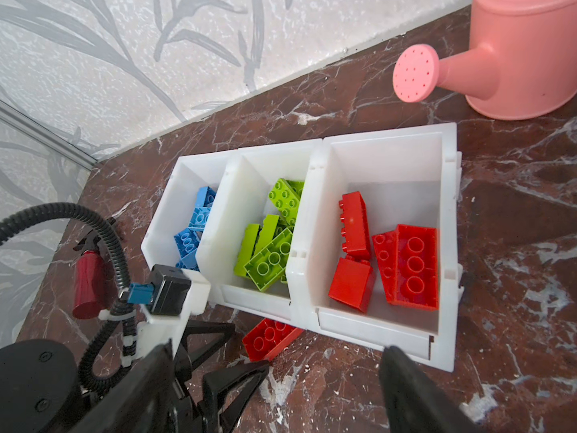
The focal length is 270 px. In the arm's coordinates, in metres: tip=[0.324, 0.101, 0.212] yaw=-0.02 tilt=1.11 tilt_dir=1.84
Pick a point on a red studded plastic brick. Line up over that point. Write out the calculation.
Red studded plastic brick: at (350, 286)
Where the gripper would land: (381, 374)
Offset right in the image ≈ -0.007 m
Offset up in the image ≈ 0.066 m
Image right, in the arm's axes = (cos(yaw), sin(yaw)) = (cos(-0.02), sin(-0.02)) = (1.000, -0.020)
Image up, in the arm's axes = (-sin(yaw), cos(yaw)) = (0.020, 1.000)
Move = offset right · image right + offset up · image up = -0.007 · (1.000, -0.020) + 0.066 · (0.020, 1.000) = (-0.006, 0.066) m
Goal = tip + move = (0.324, 0.101) + (-0.006, 0.066) = (0.318, 0.167) m
Distance to move = √((-0.006)² + 0.066²) = 0.066 m
Lined up to begin with (within 0.02 m)? 0.066 ≥ 0.02, so no
